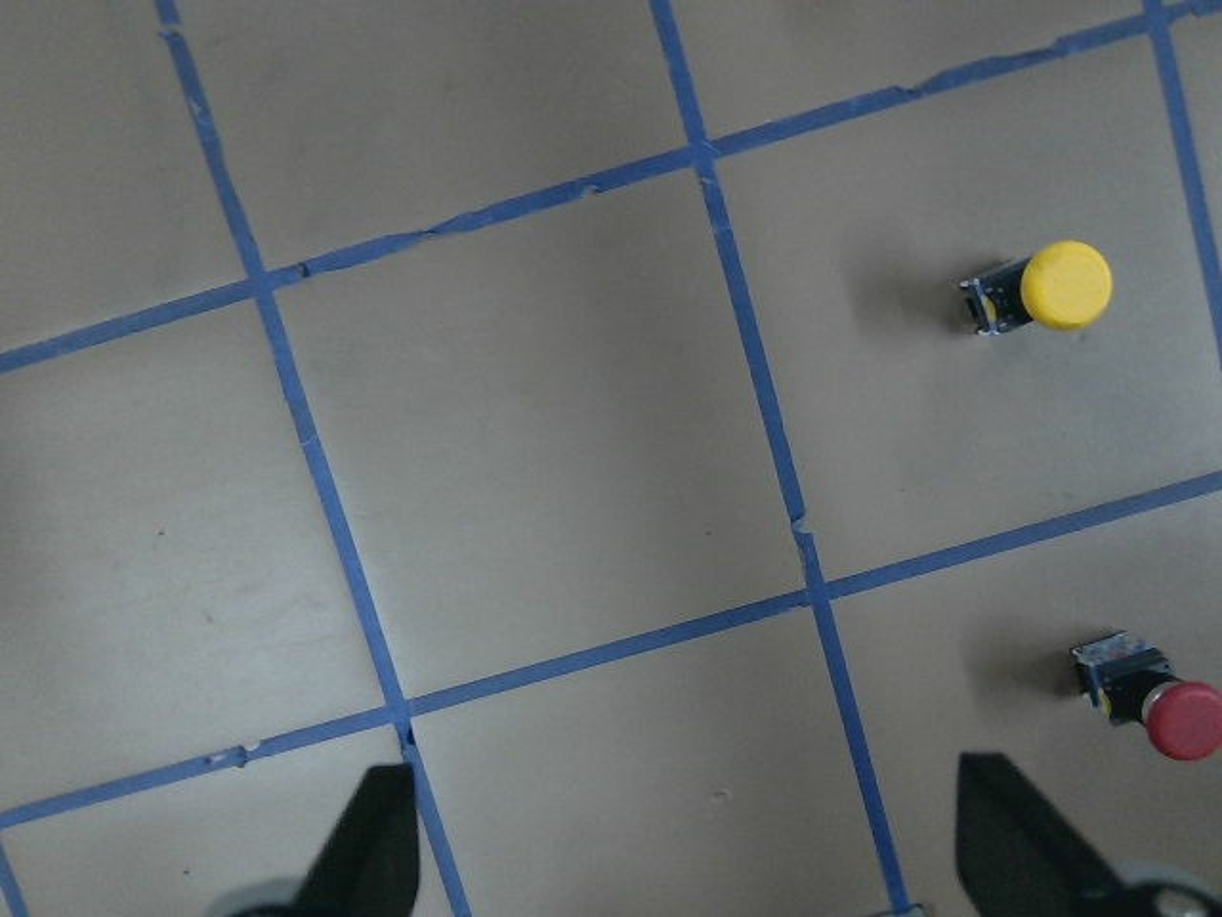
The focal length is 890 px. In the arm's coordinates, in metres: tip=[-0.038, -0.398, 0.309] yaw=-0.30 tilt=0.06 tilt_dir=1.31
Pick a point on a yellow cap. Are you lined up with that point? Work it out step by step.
Yellow cap: at (1066, 277)
Where the gripper would land: (641, 534)
Error right in the picture ~ 0.185 m
Error up in the picture ~ 0.119 m
Picture right, in the arm's axes = (cos(yaw), sin(yaw)) = (cos(-0.30), sin(-0.30)) = (0.955, -0.296)
Picture up, in the arm's axes = (-sin(yaw), cos(yaw)) = (0.296, 0.955)
Move = error right * picture right + error up * picture up = 0.185 * (0.955, -0.296) + 0.119 * (0.296, 0.955) = (0.212, 0.059) m
Target = tip + move = (-0.038, -0.398) + (0.212, 0.059) = (0.174, -0.339) m
Distance to move = sqrt(0.212**2 + 0.059**2) = 0.220 m
Lined up (within 0.02 m)? 0.220 >= 0.02, so no
